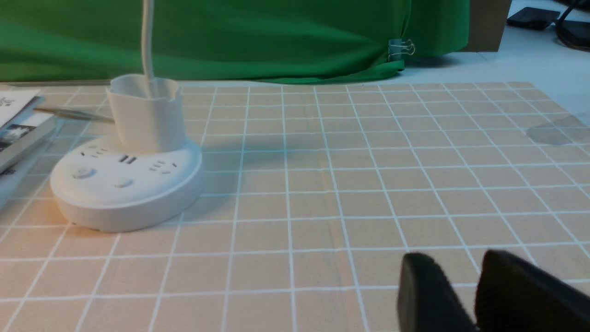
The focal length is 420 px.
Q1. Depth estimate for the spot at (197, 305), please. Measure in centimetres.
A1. 29.7 centimetres.

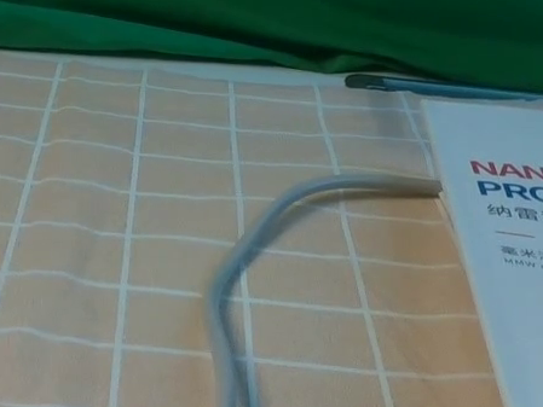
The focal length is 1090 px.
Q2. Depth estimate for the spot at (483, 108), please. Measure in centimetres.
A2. 51.6 centimetres.

